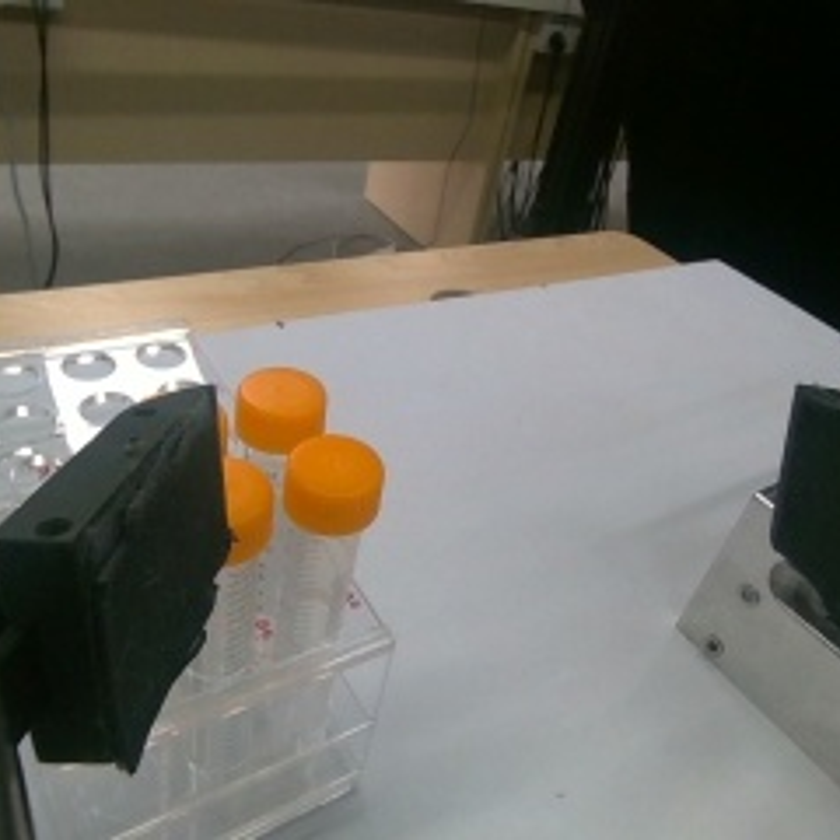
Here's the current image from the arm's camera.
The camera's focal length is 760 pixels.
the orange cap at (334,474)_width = 2.0 centimeters
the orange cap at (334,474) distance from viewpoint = 15.7 centimeters
